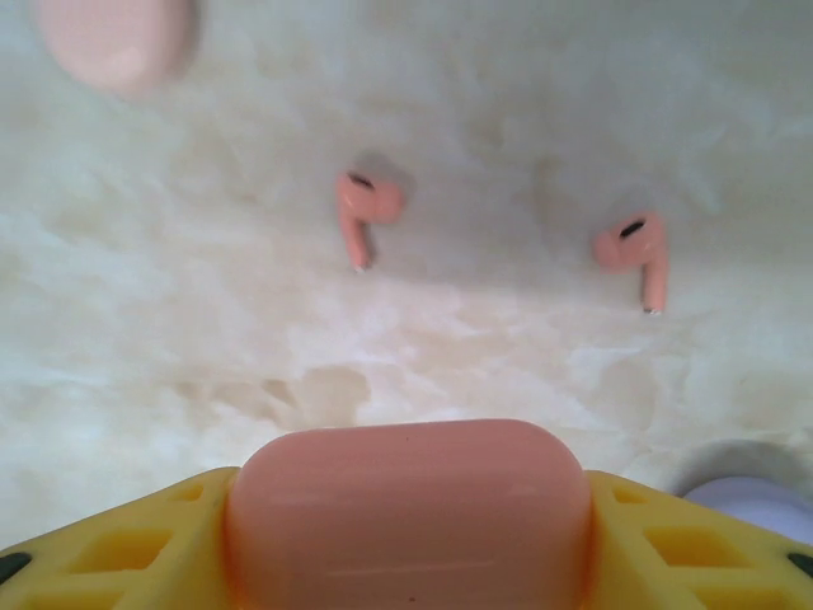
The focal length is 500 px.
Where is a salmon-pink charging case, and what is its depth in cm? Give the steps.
Position in the image: (122, 47)
Opposite edges: (48, 47), (187, 47)
Span in pixels = 187 − 48 = 139 px
True span ≈ 4.3 cm
Distance = focal length × true span ÷ span in pixels = 500 × 4.3 ÷ 139 = 15.5 cm
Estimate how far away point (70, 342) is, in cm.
19.4
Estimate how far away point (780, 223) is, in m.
0.152
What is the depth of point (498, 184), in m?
0.163
